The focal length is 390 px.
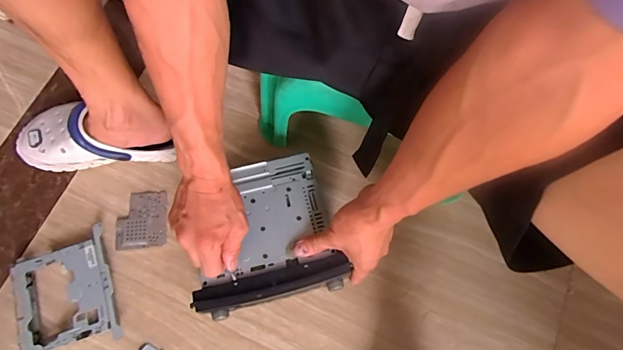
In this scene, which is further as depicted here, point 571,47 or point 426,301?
point 426,301

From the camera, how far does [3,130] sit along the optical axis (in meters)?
0.642

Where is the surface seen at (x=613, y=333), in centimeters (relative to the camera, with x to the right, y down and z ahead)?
(44.0, 23.1, 57.2)

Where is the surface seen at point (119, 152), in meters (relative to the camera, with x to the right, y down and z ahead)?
(-0.290, -0.034, 0.578)

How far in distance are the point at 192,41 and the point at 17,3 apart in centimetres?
19.1

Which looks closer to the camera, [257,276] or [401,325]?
[257,276]

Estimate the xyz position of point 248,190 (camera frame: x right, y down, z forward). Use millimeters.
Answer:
(-86, 22, 523)

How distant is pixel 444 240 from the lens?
24.35 inches

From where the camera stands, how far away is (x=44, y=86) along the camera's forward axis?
669 mm

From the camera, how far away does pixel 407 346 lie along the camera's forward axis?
56.0 centimetres

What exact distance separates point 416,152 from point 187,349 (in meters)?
0.441

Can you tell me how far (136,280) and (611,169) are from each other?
58.0 centimetres

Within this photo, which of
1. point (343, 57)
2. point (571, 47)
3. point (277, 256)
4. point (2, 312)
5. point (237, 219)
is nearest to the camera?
point (571, 47)

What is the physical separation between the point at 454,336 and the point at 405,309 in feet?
0.253

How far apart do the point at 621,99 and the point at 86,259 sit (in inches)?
24.48

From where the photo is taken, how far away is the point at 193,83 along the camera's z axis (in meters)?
0.362

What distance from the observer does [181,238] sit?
1.407ft

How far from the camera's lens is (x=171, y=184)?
0.630m

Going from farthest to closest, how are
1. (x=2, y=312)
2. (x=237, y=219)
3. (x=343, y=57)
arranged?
(x=2, y=312), (x=237, y=219), (x=343, y=57)

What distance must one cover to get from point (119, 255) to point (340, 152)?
381 mm

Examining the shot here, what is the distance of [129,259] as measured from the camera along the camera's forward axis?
582mm

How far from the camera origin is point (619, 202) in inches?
10.04

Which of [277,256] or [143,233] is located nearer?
[277,256]
